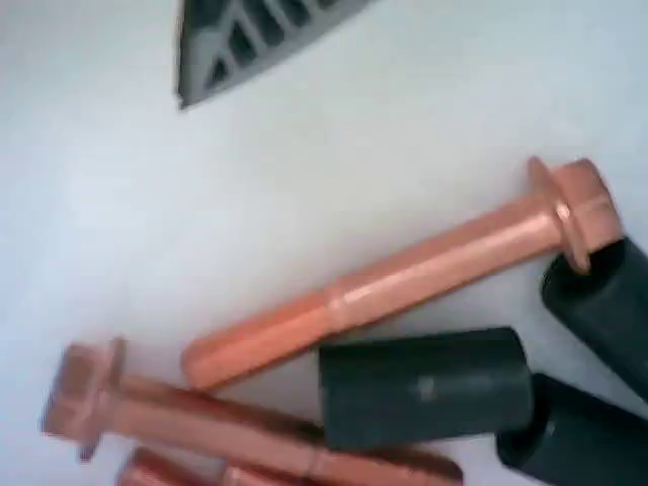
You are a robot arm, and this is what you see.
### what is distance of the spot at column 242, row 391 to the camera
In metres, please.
Roughly 0.151 m.

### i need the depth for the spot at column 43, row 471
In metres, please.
Roughly 0.140 m.

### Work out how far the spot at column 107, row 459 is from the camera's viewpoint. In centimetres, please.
Roughly 14.2 cm.

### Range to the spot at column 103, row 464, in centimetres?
Roughly 14.2 cm.

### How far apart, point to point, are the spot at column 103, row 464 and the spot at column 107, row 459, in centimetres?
Roughly 0.2 cm.

